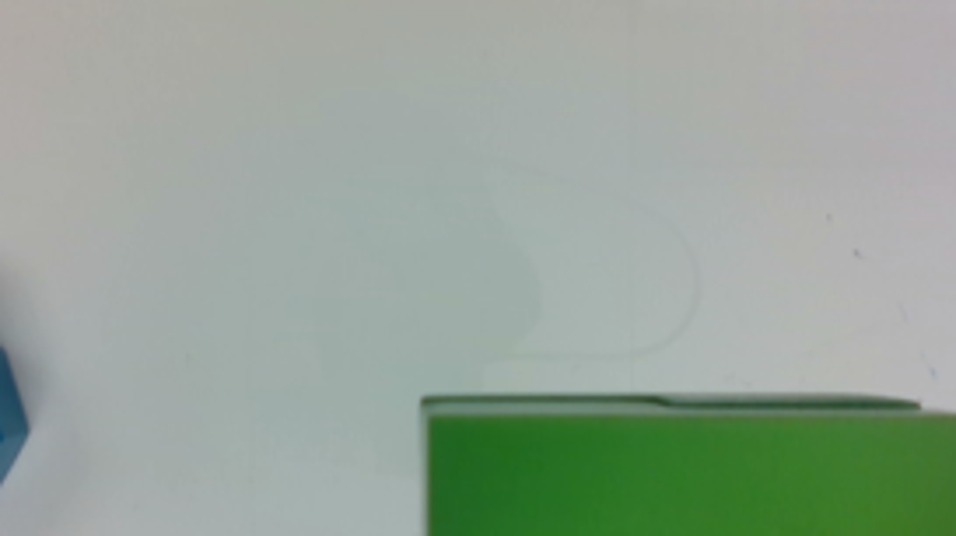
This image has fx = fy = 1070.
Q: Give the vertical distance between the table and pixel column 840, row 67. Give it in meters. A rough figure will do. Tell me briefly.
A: It's 0.00 meters up.
